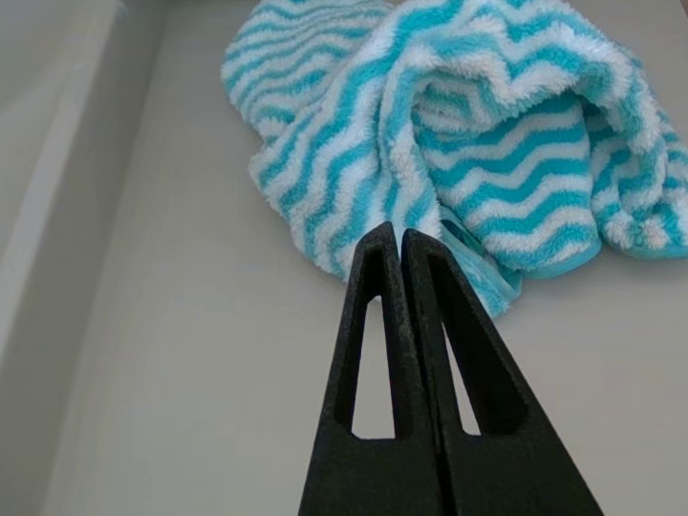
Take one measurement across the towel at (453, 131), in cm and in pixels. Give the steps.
Physical size ≈ 18.2 cm
Edges: (260, 190), (643, 73)
Size in pixels = √((643 − 260)² + (190 − 73)²) = 400 px
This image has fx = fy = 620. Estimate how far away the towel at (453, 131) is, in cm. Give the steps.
Depth = focal length × physical size ÷ size in pixels = 620 × 18.2 ÷ 400 = 28.2 cm
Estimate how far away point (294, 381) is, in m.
0.29
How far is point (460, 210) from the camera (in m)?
0.29
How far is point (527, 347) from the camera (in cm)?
29.6
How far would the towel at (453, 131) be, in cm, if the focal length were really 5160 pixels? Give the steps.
Depth = focal length × physical size ÷ size in pixels = 5160 × 18.2 ÷ 400 = 234.8 cm
